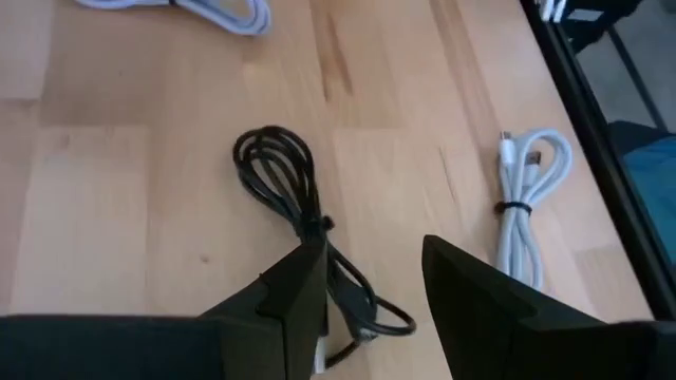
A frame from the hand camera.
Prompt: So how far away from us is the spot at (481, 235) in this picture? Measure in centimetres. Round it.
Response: 20 centimetres

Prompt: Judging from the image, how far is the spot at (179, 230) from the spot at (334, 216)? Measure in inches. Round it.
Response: 3 inches

